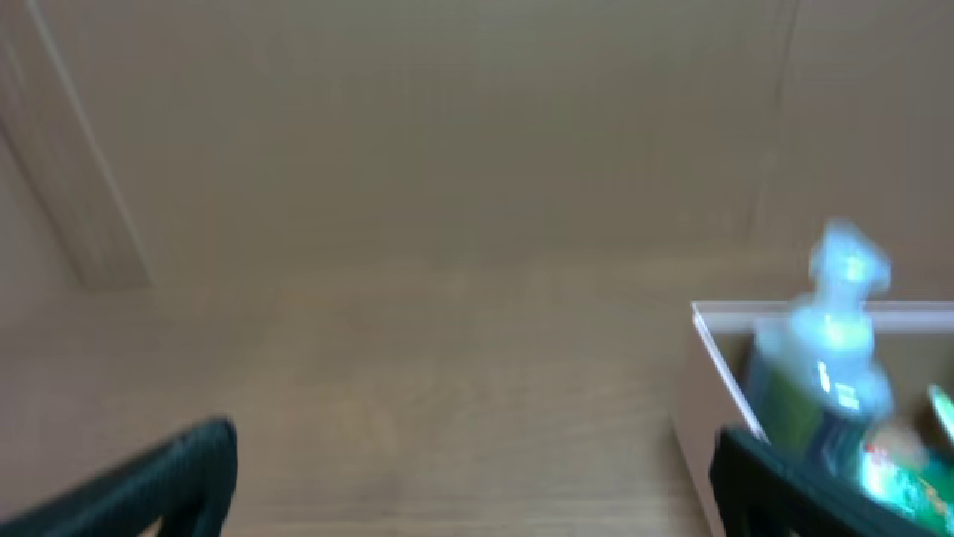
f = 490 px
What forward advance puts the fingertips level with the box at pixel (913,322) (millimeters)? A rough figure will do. 200 mm
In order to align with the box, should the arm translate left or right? right
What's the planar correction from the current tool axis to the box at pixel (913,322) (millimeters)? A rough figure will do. right 288 mm, down 99 mm
